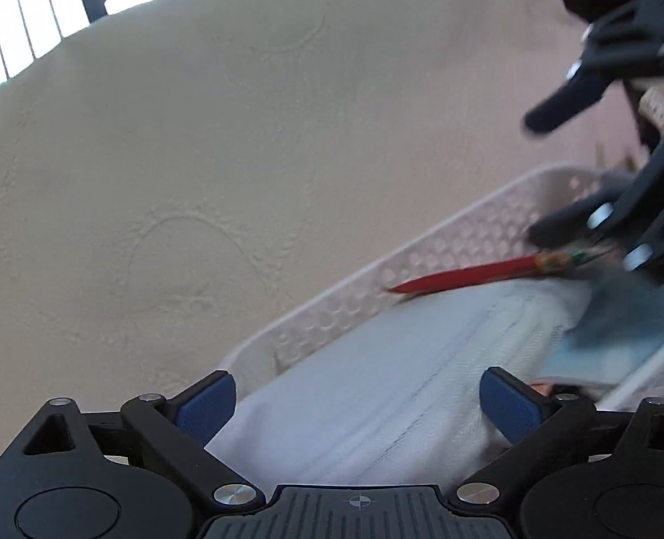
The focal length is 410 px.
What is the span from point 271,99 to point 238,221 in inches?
4.84

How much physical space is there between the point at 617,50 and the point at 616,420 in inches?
6.38

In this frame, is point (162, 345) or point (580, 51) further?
point (580, 51)

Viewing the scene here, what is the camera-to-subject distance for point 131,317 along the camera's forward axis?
0.356 metres

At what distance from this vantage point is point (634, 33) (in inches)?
4.94

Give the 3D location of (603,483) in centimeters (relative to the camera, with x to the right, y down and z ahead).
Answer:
(4.5, 3.6, 5.2)

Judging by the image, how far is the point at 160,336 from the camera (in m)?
0.361

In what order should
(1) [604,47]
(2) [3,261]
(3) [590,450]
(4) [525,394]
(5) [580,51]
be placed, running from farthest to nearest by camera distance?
(5) [580,51] > (2) [3,261] > (1) [604,47] > (4) [525,394] > (3) [590,450]

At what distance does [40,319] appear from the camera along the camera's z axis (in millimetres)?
338

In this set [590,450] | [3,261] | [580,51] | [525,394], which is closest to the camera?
[590,450]

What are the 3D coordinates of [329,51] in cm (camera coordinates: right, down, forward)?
(-0.5, -22.3, 38.4)

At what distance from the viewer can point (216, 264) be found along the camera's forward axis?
367 mm

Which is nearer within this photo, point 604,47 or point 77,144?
point 604,47

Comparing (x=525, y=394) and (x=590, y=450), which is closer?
(x=590, y=450)

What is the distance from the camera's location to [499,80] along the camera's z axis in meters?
0.408

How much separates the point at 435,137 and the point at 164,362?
0.343 m

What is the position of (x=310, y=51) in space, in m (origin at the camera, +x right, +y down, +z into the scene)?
(-0.024, -0.221, 0.382)

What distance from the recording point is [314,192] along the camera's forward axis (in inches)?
14.91

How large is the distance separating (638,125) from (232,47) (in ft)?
1.789

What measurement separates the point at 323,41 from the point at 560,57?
30.6cm

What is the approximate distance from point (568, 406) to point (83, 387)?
0.410 m

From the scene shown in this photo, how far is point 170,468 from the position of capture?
2.72 inches

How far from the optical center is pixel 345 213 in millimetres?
382
